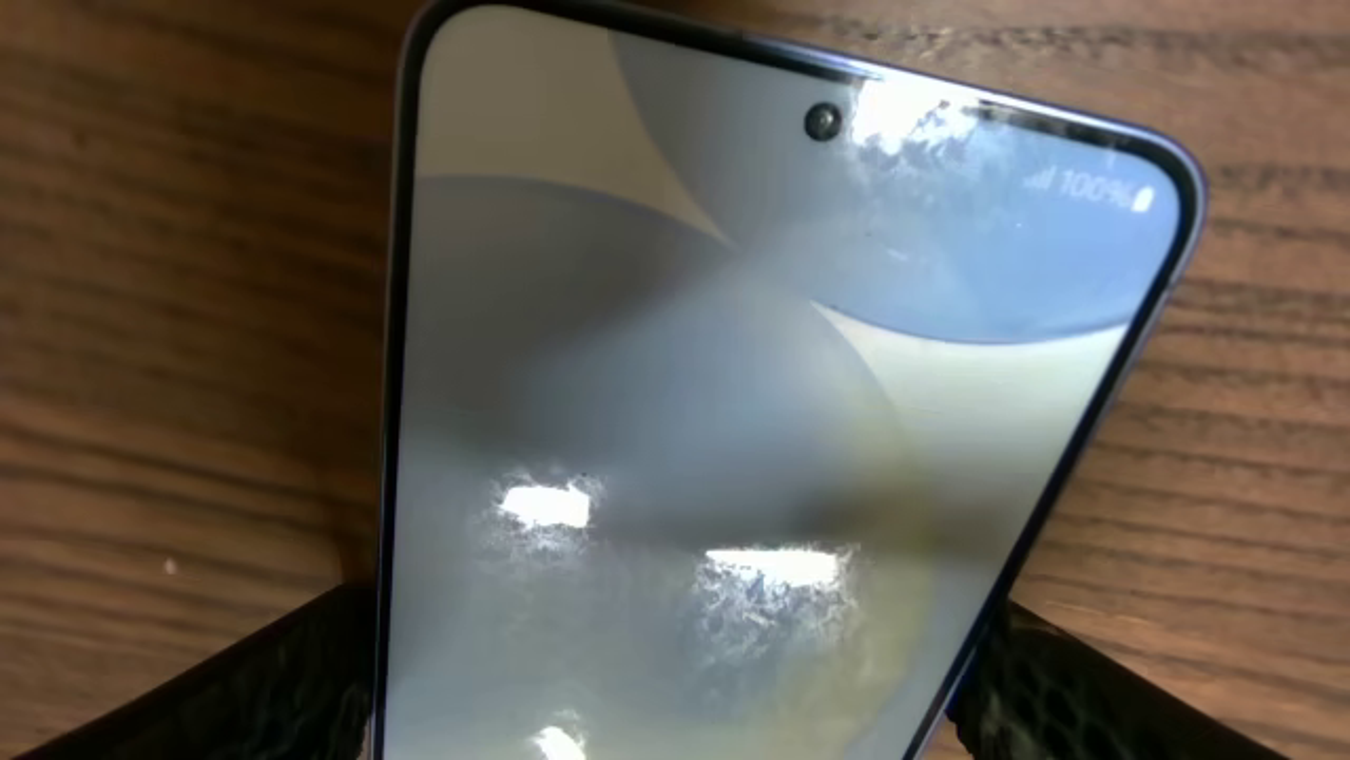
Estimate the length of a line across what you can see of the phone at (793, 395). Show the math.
Real size ≈ 7.7 cm
Endpoints: (386, 376), (1102, 410)
Size in the image = √((1102 - 386)² + (410 - 376)²) = 717 px
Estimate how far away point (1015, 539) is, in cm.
8.0
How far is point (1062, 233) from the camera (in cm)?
6.5
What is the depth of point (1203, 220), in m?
0.073
